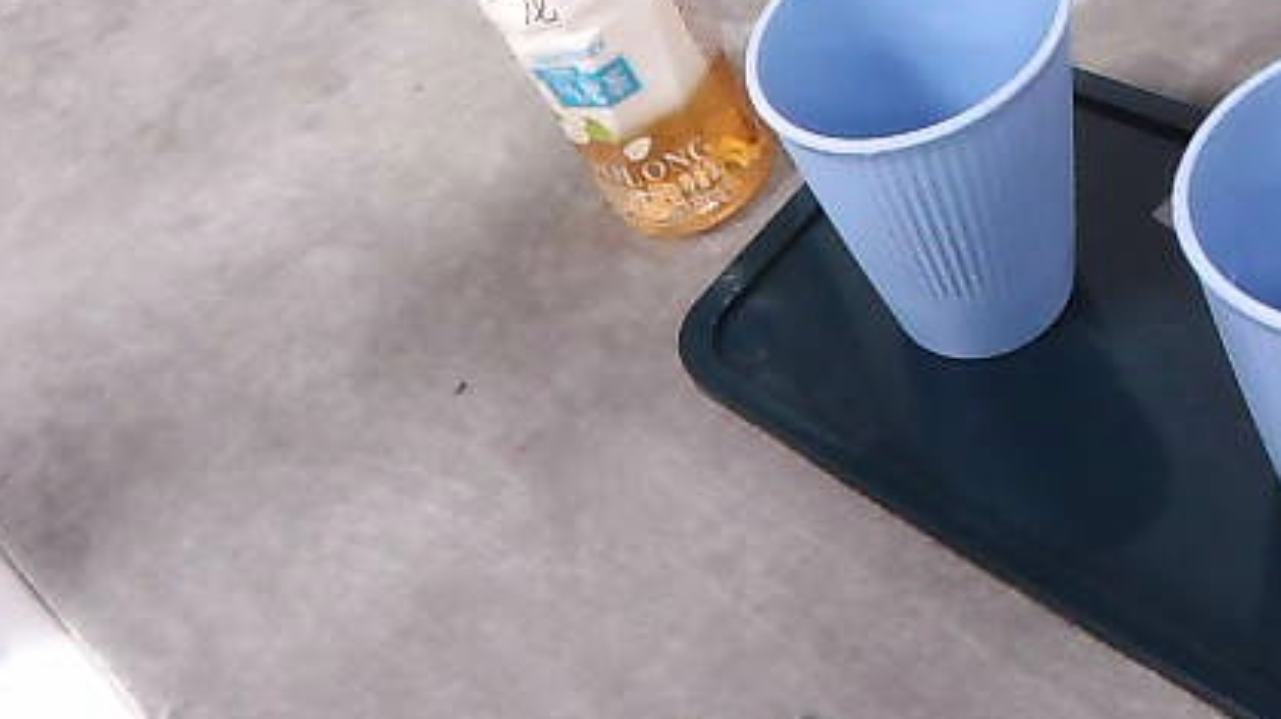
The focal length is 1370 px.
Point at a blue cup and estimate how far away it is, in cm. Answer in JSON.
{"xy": [909, 62], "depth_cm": 39.6}
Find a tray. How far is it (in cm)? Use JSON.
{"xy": [1092, 463], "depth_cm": 38.7}
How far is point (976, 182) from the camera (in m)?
0.347
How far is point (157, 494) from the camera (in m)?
0.527
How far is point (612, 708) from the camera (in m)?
0.405
